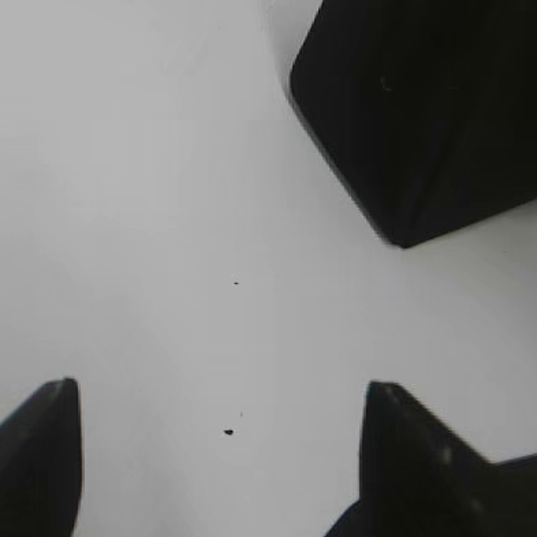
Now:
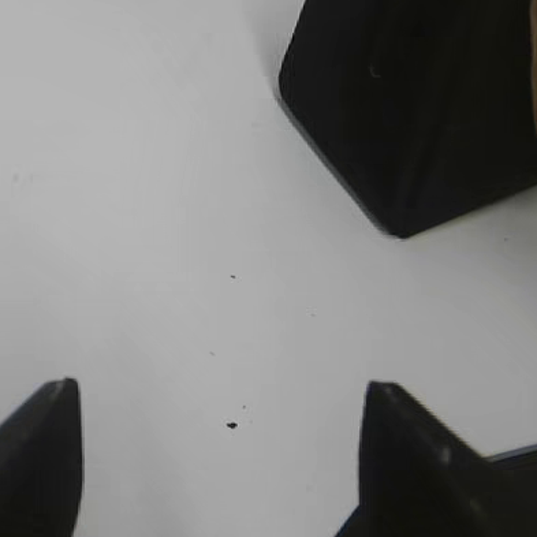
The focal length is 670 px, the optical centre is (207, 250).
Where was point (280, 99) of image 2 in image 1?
[292, 99]
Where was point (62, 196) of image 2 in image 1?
[72, 194]
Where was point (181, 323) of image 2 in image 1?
[185, 328]
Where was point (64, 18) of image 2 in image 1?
[77, 3]
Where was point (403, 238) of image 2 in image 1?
[406, 248]
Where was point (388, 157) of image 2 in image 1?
[395, 171]
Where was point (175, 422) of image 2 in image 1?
[177, 427]
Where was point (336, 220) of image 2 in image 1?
[341, 228]
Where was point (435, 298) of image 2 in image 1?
[432, 310]
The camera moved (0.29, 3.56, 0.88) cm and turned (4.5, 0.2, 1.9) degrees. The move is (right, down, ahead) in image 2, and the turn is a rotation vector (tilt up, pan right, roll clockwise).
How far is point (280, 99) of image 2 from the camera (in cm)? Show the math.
Same point in image 1: (292, 99)
Lens distortion: small
With the camera's turn undone = (292, 99) rotated by (-4.5, -0.2, -1.9) degrees = (284, 151)
Disparity in y = 151 - 99 = 52 px
Pixels from centre = 151 - 250 = -99 px
Depth = (focal length · move down - pixels from centre · move ahead) / disparity = (670 · 3.56 - (-99) · 0.88) / 52 = (2385.2 - (-87.12)) / 52 = 2472.32 / 52 = 47.5 cm
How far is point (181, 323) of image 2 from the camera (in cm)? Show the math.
Same point in image 1: (185, 328)
Lens distortion: small
With the camera's turn undone = (185, 328) rotated by (-4.5, -0.2, -1.9) degrees = (186, 383)
Disparity in y = 383 - 323 = 60 px
Pixels from centre = 383 - 250 = 133 px
Depth = (focal length · move down - pixels from centre · move ahead) / disparity = (670 · 3.56 - 133 · 0.88) / 60 = (2385.2 - 117.04) / 60 = 2268.16 / 60 = 37.8 cm
